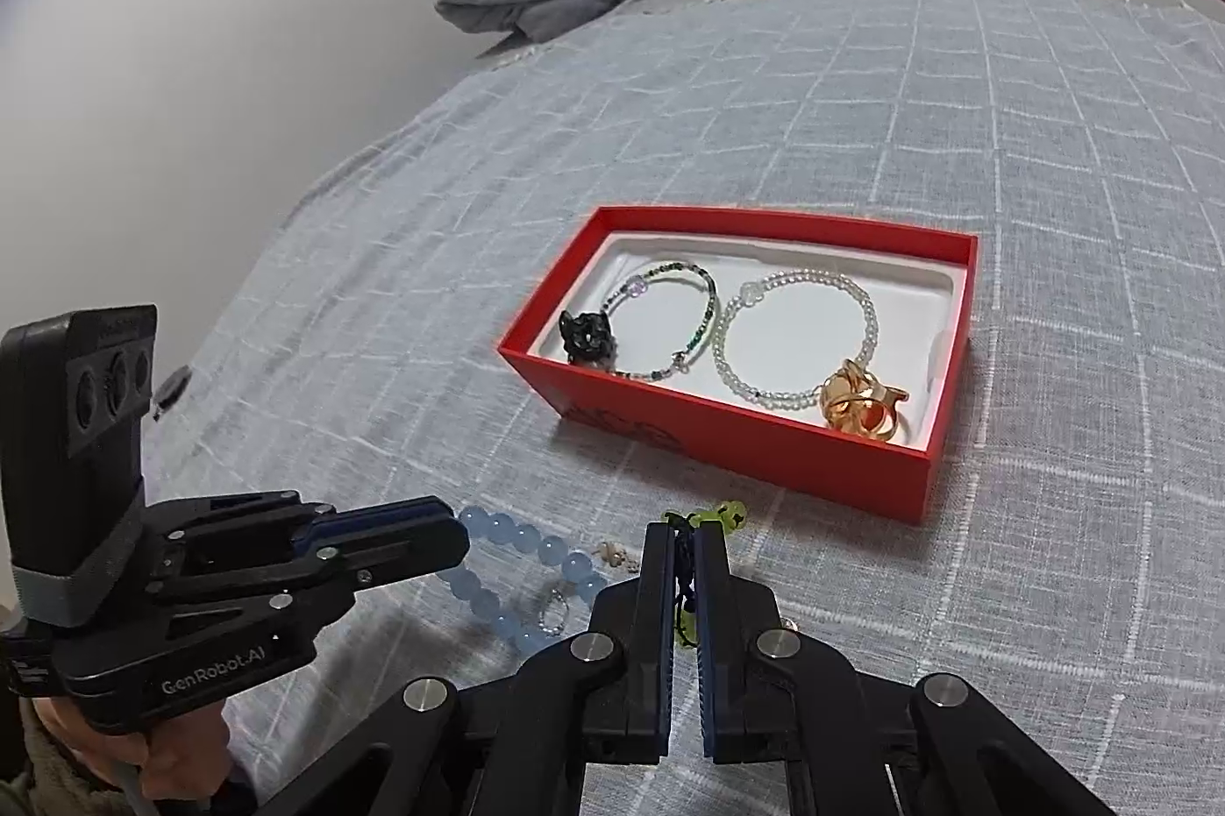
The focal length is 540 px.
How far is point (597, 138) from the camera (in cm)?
47.1
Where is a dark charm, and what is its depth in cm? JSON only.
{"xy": [587, 334], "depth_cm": 23.6}
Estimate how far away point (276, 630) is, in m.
0.087
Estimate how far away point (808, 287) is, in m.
0.218
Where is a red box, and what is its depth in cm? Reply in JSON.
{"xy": [874, 476], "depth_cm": 16.5}
